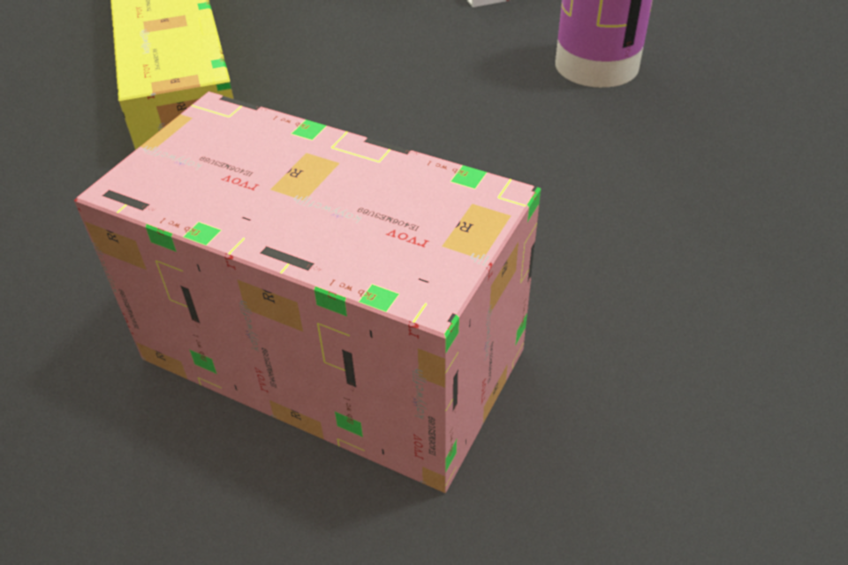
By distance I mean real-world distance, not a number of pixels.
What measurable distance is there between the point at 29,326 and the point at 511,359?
186 millimetres

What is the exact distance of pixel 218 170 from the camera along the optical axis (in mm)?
249

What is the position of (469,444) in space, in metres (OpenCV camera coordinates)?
(0.015, 0.054, 0.264)

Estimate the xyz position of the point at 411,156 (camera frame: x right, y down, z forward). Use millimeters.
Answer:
(-4, -40, 252)

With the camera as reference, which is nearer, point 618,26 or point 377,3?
point 618,26

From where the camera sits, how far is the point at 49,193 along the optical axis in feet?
1.20

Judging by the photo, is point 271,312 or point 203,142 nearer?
point 271,312

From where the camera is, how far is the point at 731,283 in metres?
0.32

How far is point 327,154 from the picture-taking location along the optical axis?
254mm

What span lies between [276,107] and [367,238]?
0.21 metres

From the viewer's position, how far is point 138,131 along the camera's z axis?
368 mm

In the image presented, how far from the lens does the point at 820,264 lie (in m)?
0.33

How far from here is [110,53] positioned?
454 millimetres

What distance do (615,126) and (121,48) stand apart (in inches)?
9.57

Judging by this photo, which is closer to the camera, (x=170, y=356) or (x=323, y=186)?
(x=323, y=186)

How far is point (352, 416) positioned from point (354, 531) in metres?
0.04

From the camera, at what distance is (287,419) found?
0.27 m

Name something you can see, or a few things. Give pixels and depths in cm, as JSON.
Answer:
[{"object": "box", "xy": [321, 277], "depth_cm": 21.5}]
